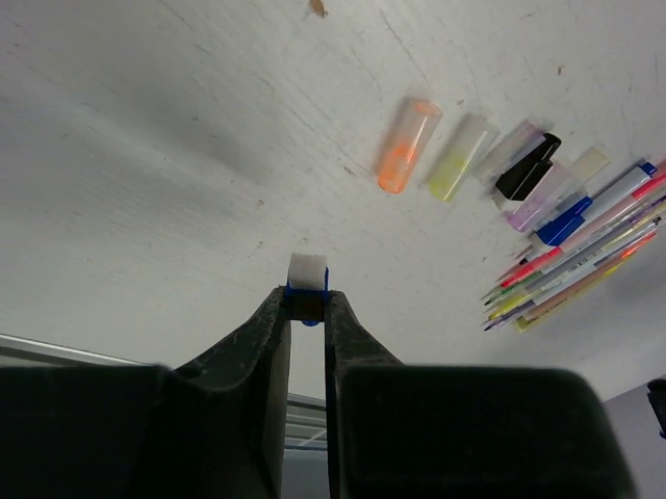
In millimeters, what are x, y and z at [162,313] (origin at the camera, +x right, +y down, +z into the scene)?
(-87, 32, 217)

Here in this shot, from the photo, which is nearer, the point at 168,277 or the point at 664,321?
the point at 168,277

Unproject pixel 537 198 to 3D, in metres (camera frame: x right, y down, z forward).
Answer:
(0.111, -0.029, 0.212)

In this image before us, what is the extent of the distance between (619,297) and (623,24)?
0.294m

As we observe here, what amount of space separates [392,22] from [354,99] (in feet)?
0.093

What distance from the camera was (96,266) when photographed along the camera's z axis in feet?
0.592

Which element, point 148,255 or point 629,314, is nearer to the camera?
point 148,255

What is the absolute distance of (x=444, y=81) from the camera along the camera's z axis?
15.5 centimetres

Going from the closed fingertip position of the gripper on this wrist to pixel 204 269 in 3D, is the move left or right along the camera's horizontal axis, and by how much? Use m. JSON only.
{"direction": "left", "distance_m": 0.054}

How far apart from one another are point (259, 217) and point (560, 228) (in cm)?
17.4

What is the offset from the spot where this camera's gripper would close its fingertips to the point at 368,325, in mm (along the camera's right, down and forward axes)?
(36, 34, 136)

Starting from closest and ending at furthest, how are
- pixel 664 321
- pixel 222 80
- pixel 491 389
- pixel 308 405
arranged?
1. pixel 491 389
2. pixel 222 80
3. pixel 308 405
4. pixel 664 321

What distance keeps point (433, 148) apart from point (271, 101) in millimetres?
76

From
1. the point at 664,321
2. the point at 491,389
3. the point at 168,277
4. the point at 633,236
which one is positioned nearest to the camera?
the point at 491,389

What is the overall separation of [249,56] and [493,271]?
21.3cm

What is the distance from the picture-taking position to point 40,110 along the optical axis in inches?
4.96

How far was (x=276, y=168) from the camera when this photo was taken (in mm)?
166

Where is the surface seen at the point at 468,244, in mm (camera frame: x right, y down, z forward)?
(85, -5, 242)

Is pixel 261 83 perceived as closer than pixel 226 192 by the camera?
Yes

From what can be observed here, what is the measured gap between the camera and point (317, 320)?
5.61 inches

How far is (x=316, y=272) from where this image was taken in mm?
129

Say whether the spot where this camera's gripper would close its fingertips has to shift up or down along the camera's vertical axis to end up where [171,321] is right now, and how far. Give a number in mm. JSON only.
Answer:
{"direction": "down", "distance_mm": 21}

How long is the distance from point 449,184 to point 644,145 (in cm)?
12.0

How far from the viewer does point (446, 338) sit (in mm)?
338

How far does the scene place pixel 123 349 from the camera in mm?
233

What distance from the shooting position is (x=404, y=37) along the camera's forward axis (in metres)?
0.138

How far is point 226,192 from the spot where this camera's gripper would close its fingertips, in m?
0.058
